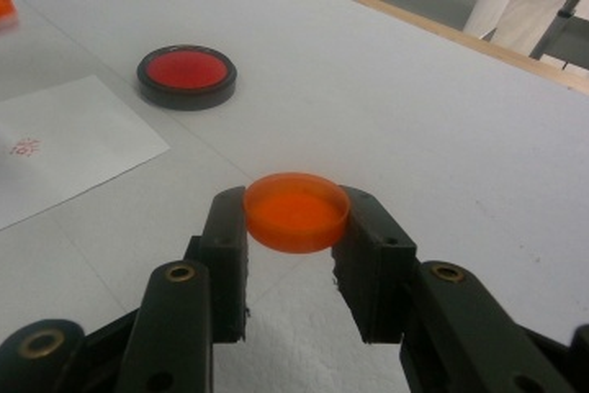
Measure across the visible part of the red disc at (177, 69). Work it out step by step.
Real size ≈ 5.4 cm
Edges: (148, 69), (226, 69)
Size in pixels = 226 - 148 = 78 px
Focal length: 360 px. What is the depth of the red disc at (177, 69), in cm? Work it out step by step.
Distance = focal length * real size / size in pixels = 360 * 5.4 / 78 = 24.9 cm
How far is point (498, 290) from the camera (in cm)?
16.4
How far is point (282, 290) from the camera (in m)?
0.15
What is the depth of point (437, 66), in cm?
31.4
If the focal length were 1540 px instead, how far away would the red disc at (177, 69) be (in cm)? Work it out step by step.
Distance = focal length * real size / size in pixels = 1540 * 5.4 / 78 = 106.6 cm
